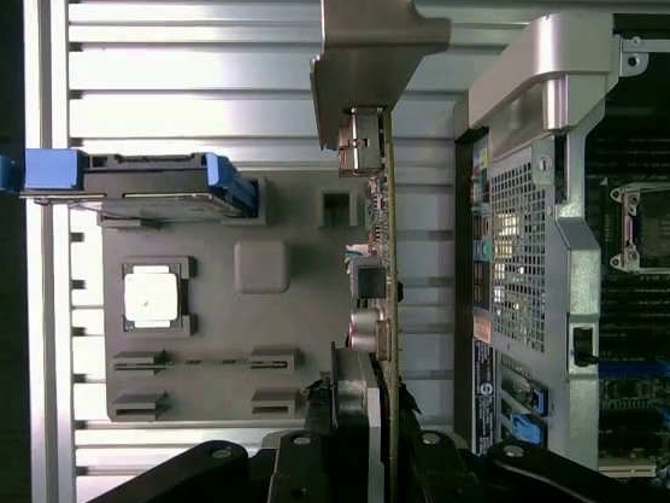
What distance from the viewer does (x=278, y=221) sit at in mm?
395

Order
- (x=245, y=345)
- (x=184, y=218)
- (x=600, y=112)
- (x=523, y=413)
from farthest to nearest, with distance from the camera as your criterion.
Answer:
1. (x=245, y=345)
2. (x=184, y=218)
3. (x=523, y=413)
4. (x=600, y=112)

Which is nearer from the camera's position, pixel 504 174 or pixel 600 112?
pixel 600 112

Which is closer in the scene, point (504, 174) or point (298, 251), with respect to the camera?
point (504, 174)

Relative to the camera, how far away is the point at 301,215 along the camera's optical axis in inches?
15.54

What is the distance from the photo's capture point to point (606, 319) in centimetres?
38.6

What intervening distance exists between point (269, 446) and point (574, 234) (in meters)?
0.20

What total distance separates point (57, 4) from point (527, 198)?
1.346 feet

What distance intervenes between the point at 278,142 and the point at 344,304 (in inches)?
5.77

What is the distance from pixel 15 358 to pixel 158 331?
123.9 centimetres

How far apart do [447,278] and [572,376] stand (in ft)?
0.57

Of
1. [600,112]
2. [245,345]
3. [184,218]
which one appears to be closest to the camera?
[600,112]

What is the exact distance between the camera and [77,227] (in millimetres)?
400

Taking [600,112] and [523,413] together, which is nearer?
[600,112]

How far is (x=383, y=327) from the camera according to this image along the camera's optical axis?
0.443ft

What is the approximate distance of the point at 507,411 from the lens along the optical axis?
35.6cm

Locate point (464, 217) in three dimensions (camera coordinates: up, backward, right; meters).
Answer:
(0.027, -0.387, 0.106)

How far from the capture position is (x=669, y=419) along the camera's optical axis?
383 millimetres

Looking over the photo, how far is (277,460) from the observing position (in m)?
0.10

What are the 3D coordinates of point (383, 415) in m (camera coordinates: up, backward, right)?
(-0.042, -0.122, 0.013)

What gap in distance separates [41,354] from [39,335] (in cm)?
1.5

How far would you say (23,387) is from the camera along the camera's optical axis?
1.33 meters

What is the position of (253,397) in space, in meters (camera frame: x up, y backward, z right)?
(-0.118, -0.382, -0.066)
